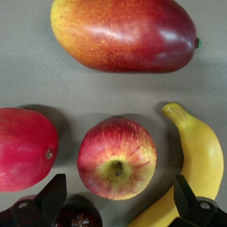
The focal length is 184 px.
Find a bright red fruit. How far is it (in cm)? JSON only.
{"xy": [14, 148], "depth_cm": 14.1}
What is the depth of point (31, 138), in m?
0.150
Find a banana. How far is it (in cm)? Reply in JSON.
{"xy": [193, 165], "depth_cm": 18.4}
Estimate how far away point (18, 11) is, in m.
0.177
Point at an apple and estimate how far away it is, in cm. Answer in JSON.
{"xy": [117, 164], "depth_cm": 15.9}
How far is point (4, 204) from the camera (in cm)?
23.0
